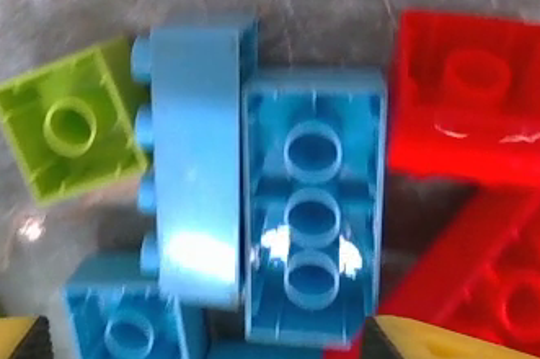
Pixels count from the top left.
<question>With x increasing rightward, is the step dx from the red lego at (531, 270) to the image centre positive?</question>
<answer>no</answer>
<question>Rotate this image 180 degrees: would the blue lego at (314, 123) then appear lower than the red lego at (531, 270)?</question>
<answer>yes</answer>
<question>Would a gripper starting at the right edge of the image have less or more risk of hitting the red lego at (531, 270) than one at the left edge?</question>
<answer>more</answer>
